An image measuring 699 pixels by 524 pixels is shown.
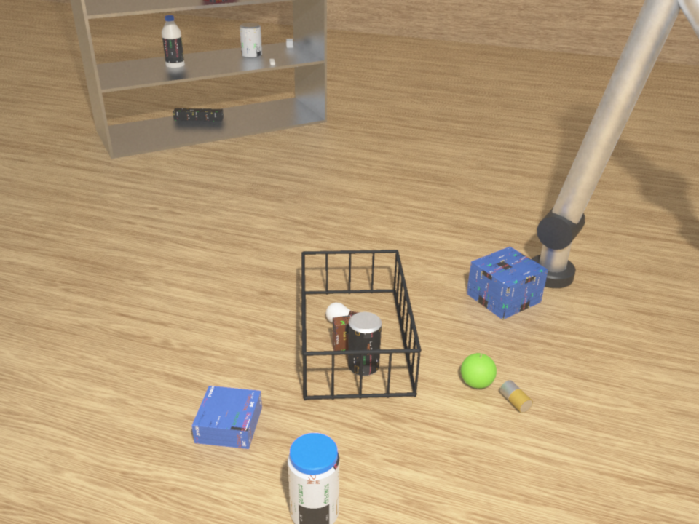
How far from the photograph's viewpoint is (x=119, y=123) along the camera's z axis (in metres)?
2.531

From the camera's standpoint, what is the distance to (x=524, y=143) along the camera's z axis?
2433mm

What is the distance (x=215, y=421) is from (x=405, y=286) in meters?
0.491

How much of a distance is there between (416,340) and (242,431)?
368mm

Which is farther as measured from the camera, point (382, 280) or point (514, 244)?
point (514, 244)

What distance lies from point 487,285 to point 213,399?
68.1cm

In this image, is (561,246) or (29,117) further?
(29,117)

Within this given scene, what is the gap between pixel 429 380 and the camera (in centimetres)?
138.1

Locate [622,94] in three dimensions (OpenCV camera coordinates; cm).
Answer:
(56.2, -34.5, 138.3)

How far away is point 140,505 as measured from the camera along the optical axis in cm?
111.8

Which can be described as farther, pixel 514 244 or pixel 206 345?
pixel 514 244

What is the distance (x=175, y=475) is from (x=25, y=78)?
7.885 feet

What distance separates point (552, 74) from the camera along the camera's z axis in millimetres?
3127

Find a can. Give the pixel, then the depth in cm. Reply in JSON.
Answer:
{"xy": [364, 339], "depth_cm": 133.2}

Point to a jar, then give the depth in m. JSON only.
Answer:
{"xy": [314, 479], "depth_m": 1.008}

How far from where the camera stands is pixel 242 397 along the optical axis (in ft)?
4.156

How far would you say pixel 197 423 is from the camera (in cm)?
120.8

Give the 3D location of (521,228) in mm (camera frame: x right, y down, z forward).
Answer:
(490, -96, 1917)

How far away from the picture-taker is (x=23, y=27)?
3679mm
